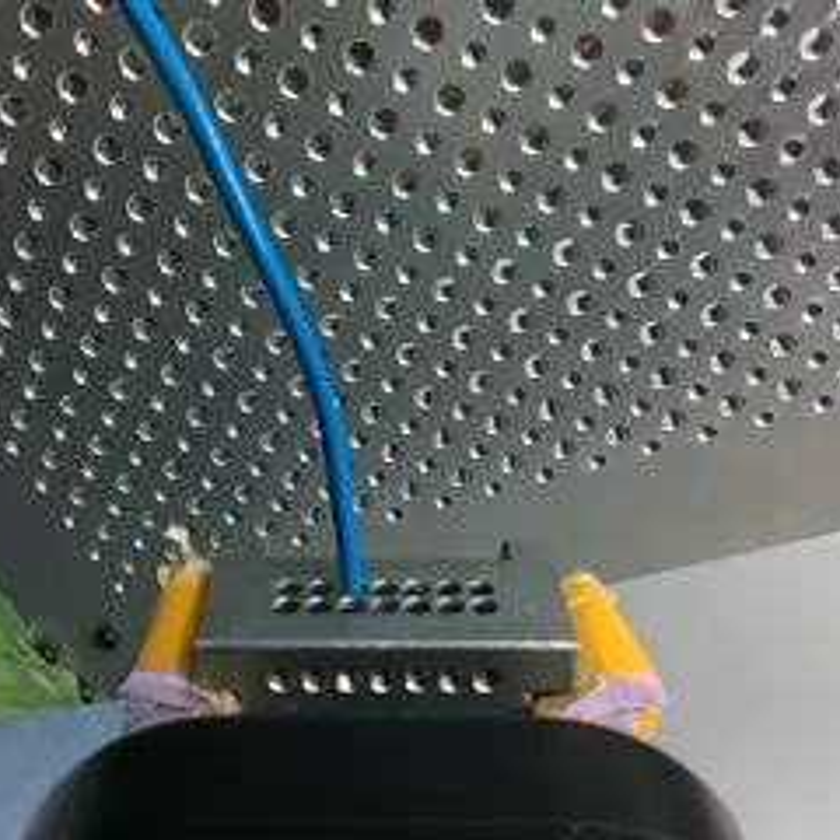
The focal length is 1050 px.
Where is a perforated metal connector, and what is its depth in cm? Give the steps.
Location: (453, 642)
Endpoints: (204, 630), (568, 630)
Span in the image = 568 - 204 = 364 px
Actual span ≈ 4.2 cm
Depth = focal length * actual span / span in the image = 1050 * 4.2 / 364 = 12.1 cm
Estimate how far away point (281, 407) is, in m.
0.38
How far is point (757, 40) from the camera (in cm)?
29.3
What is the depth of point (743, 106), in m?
0.30
